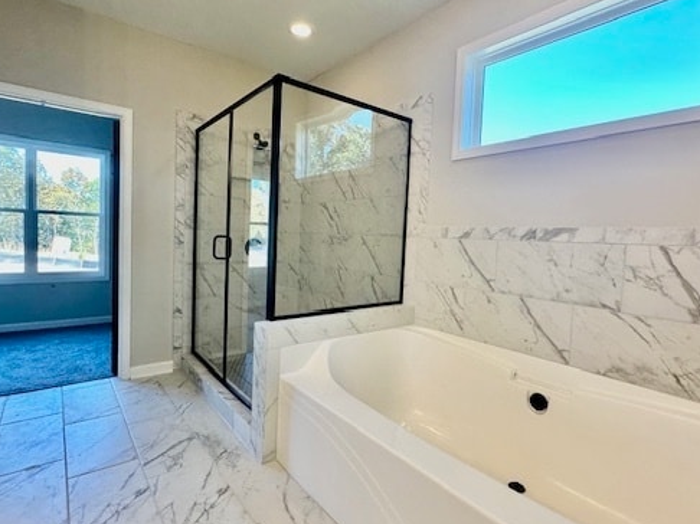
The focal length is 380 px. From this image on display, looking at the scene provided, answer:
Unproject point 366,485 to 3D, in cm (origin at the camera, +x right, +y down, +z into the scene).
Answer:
(6, 80, 137)

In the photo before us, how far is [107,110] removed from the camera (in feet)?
8.59

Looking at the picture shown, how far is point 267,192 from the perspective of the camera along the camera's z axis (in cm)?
231

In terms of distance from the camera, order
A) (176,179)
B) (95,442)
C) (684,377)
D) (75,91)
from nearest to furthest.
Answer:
(684,377), (95,442), (75,91), (176,179)

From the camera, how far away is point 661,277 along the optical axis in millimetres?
1545

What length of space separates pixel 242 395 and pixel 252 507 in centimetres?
79

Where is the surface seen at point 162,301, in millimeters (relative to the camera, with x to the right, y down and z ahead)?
(-1488, 309, 2970)

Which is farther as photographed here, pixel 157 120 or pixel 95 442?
pixel 157 120

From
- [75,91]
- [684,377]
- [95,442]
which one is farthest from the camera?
[75,91]

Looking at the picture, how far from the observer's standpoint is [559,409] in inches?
65.9

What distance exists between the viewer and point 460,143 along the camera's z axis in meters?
2.26

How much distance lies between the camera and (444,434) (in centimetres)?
207

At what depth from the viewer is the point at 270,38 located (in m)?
2.76

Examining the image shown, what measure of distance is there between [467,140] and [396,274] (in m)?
0.97

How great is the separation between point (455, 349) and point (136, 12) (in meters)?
2.97

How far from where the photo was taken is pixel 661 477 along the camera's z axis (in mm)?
1388

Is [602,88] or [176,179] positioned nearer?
[602,88]

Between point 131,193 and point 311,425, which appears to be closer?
point 311,425

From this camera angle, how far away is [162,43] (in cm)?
278

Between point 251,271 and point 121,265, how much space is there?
1032 mm

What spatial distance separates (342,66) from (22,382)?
3450mm

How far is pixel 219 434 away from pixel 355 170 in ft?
6.50

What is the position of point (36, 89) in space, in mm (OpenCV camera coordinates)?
(-2000, -1100, 2355)
